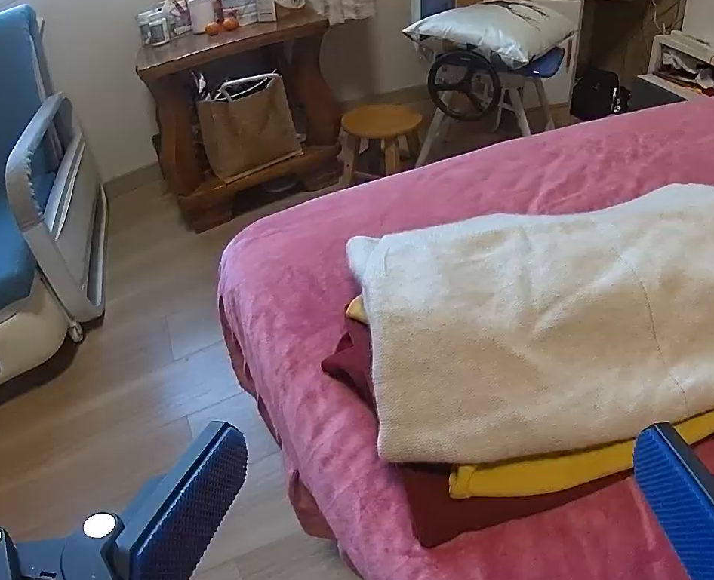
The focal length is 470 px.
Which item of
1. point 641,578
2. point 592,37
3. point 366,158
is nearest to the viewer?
point 641,578

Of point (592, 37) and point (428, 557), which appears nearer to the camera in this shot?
point (428, 557)

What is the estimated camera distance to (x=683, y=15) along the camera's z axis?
1.405 meters

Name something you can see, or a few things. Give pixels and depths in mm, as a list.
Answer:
- pillow (493, 28): 959 mm
- folded cream garment (591, 314): 309 mm
- stool (380, 133): 1287 mm
- folded yellow garment (538, 473): 278 mm
- wooden side table (175, 127): 1157 mm
- pink bed (704, 156): 594 mm

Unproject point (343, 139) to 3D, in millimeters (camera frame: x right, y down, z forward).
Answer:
(-52, -461, 1391)

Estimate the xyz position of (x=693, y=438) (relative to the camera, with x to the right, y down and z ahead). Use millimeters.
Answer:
(245, 114, 267)

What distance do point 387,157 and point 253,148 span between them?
0.394 m

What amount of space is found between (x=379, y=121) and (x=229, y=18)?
1.871 feet

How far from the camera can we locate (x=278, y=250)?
1.693 ft

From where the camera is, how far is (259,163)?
1.320 meters

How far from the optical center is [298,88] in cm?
128.8

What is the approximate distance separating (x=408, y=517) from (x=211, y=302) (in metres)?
0.950

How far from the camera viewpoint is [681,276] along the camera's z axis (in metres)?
0.309

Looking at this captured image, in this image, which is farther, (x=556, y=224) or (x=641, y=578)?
(x=556, y=224)

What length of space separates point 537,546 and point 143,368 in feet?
3.224

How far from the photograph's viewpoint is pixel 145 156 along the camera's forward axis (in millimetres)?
1649

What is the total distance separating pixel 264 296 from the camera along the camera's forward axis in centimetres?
47.5

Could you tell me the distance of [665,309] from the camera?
304mm
